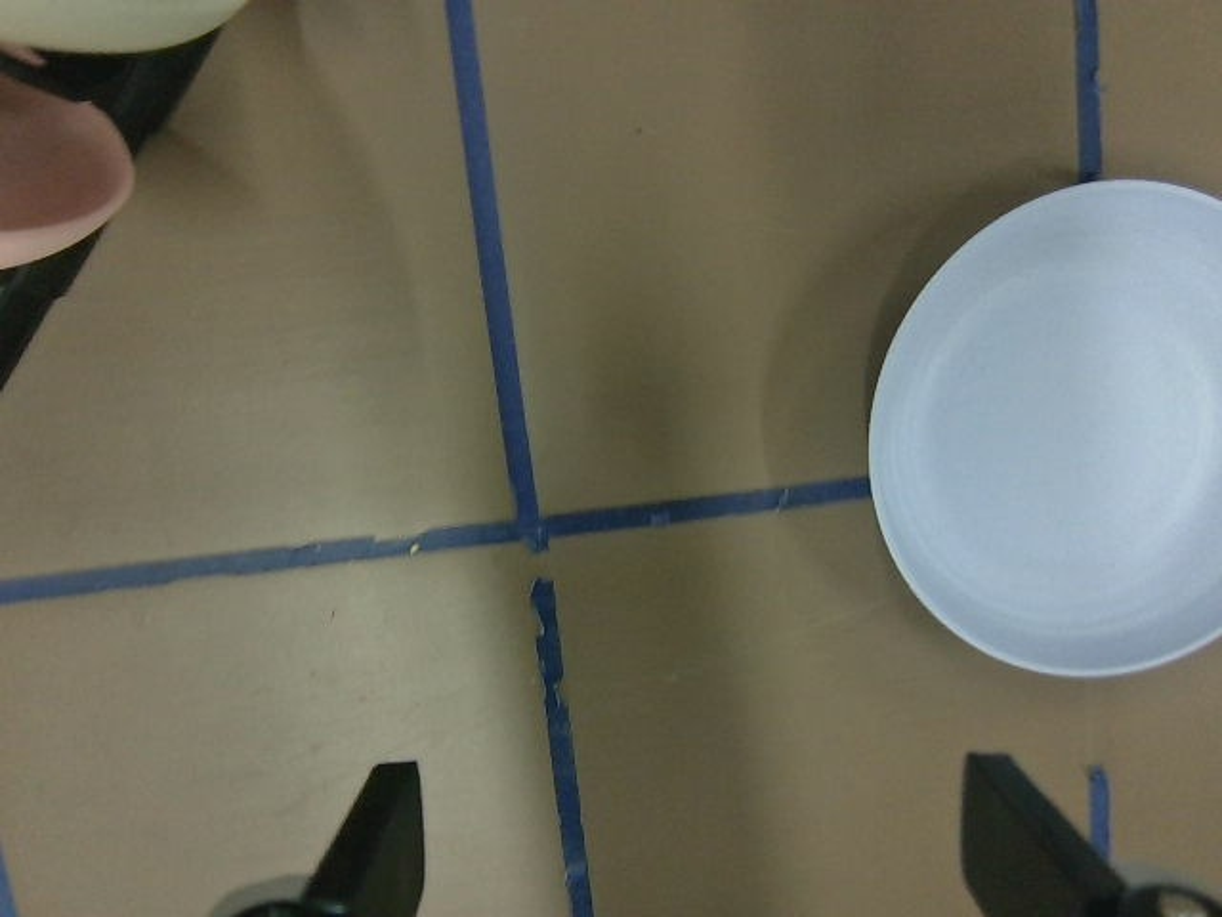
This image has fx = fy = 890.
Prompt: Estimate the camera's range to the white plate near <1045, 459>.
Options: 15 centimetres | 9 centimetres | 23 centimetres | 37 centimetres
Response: 37 centimetres

